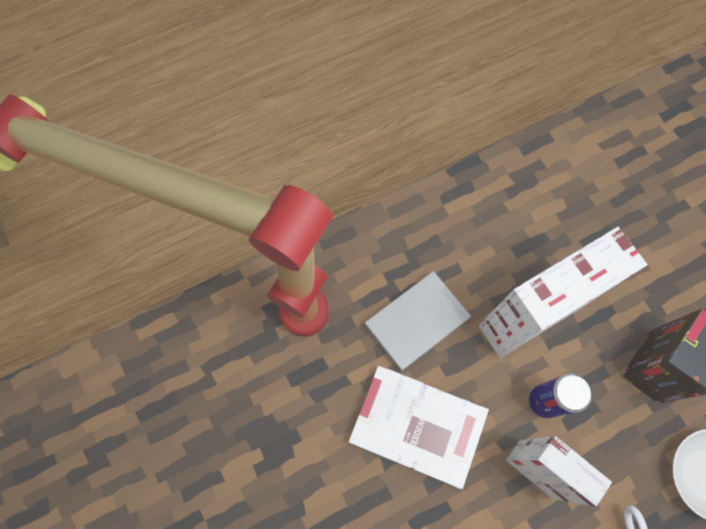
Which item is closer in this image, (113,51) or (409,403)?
(409,403)

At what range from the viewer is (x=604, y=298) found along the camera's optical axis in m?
1.06

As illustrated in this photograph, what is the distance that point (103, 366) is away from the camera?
1018 mm

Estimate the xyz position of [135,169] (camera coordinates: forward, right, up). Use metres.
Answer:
(0.709, -0.240, 0.105)

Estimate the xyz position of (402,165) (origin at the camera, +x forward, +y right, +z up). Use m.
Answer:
(2.090, 0.162, 0.323)

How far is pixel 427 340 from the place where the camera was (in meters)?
1.01

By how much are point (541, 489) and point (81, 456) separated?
70.0cm

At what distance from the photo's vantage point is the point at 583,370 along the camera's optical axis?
1.02 meters

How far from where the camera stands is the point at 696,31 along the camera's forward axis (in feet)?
7.40

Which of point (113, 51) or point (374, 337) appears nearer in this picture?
point (374, 337)

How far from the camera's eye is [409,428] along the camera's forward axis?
969 mm

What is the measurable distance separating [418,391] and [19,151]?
2.127 feet

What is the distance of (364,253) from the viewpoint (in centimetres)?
107.8

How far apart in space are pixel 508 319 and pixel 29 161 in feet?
5.84

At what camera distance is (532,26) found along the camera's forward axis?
2.25 metres

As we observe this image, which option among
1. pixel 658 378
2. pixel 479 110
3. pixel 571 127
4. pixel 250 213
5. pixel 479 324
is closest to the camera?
pixel 250 213

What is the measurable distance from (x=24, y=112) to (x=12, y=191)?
1.41 metres
